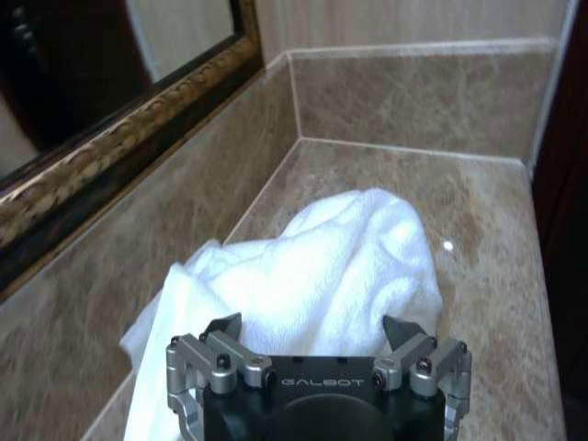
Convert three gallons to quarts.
Three gallons is 12 quarts.

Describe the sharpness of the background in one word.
Blurry

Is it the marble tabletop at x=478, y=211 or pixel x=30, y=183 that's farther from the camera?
The marble tabletop at x=478, y=211

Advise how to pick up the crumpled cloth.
Pinch a raised fold and lift.

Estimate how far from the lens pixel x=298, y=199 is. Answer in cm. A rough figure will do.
46 centimetres

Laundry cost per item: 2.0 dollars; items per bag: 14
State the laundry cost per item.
The laundry cost is 2.0 dollars per item.

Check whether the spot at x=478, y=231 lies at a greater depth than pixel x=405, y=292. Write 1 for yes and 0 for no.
1

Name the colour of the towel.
The towel is white.

